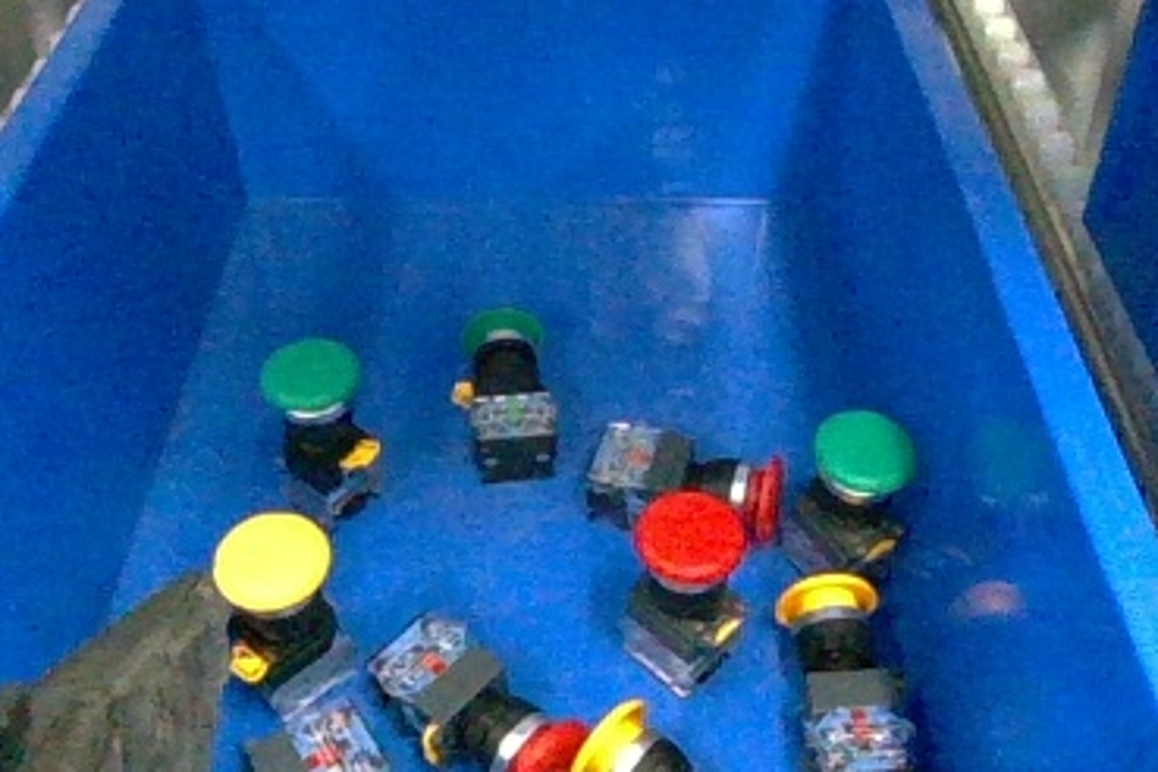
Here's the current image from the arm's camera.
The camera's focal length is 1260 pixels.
Would the yellow button near [271, 563] make it through a 80 millimeters-wide passage?
(A) No
(B) Yes
-> B
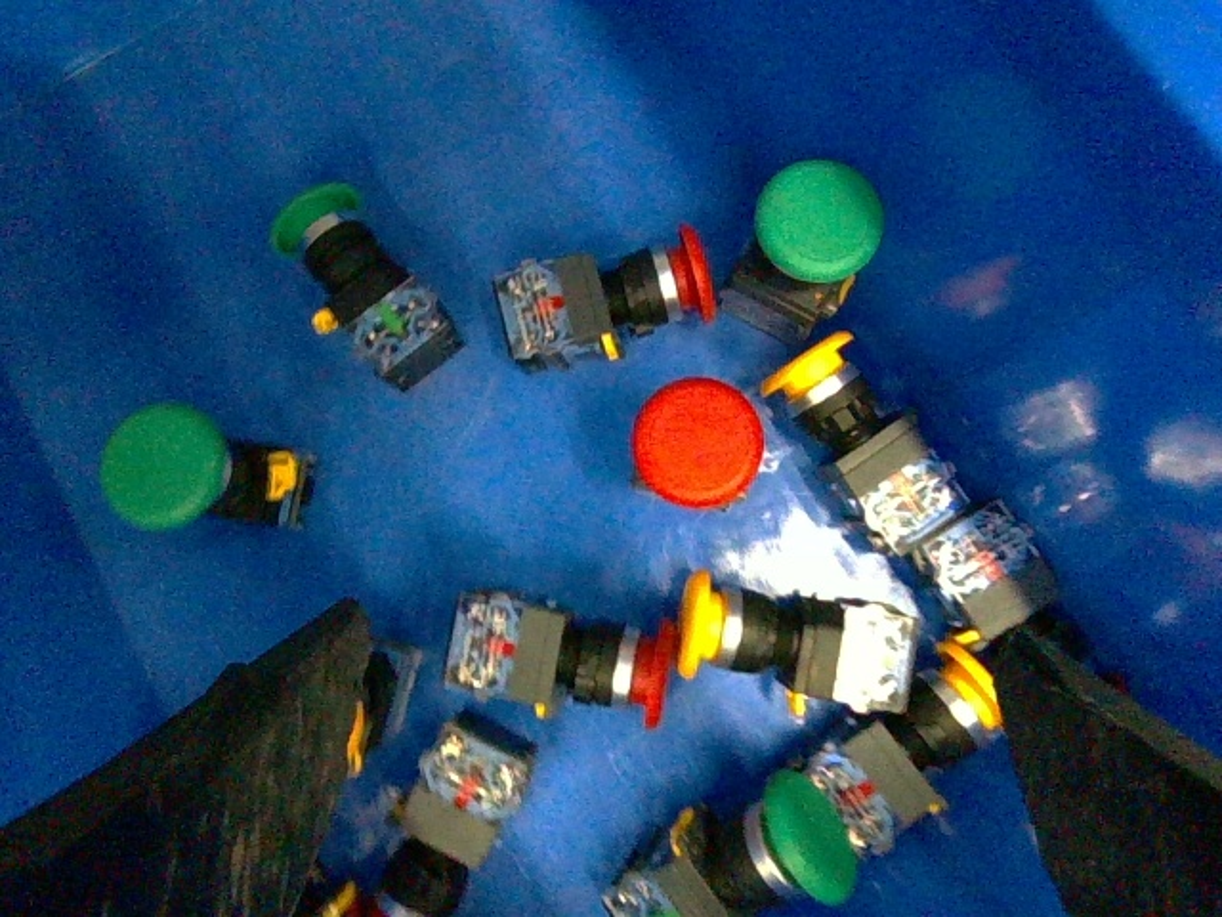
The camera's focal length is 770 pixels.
Would the red button near [697, 434] make it through a 20 millimeters-wide passage?
(A) No
(B) Yes
-> A
